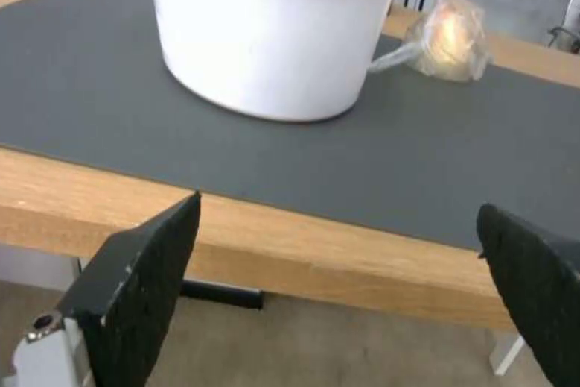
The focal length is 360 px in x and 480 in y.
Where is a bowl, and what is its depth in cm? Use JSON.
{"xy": [269, 28], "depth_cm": 25.2}
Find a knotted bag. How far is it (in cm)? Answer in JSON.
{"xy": [451, 40], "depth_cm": 43.4}
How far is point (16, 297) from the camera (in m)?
1.030
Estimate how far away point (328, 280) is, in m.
0.214
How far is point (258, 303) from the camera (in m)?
1.167
